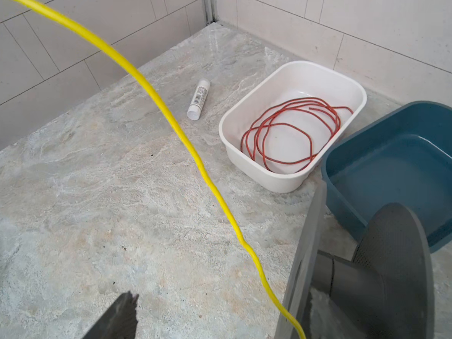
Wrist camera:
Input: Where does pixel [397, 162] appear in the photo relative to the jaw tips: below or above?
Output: Above
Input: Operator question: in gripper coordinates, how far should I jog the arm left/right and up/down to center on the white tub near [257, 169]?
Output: Right: 0.055 m, then down: 0.090 m
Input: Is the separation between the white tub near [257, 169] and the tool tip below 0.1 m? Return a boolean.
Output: False
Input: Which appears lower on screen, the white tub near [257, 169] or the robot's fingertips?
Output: The robot's fingertips
